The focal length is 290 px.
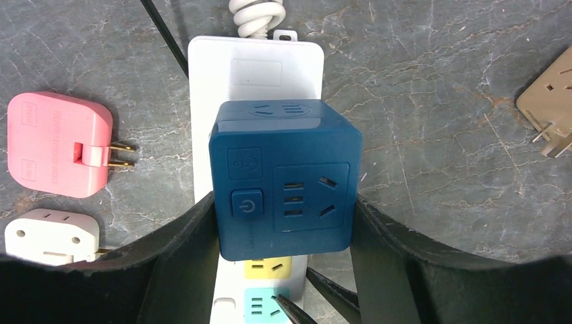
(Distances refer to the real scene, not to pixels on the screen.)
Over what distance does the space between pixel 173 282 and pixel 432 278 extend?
0.065m

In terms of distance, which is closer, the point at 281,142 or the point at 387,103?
the point at 281,142

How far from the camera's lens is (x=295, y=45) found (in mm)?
155

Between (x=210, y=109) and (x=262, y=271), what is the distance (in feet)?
0.388

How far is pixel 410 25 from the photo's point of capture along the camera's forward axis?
19.7cm

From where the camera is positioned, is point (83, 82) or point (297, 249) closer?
point (297, 249)

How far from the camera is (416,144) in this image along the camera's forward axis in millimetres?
223

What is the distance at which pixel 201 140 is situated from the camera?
16.9cm

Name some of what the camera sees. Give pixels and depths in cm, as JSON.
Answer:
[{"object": "blue cube plug", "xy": [284, 142], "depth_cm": 10.8}]

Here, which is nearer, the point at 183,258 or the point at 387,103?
the point at 183,258

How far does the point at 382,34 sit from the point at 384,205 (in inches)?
5.04

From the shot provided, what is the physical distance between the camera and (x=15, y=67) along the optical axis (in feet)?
0.610

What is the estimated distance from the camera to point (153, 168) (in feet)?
0.695

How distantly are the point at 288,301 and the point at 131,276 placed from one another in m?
0.173

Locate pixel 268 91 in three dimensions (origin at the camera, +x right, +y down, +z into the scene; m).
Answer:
(-0.012, -0.039, 0.161)

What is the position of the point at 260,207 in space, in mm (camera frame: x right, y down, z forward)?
(-12, 18, 116)

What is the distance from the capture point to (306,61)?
15.7 cm

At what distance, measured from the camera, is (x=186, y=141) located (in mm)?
208
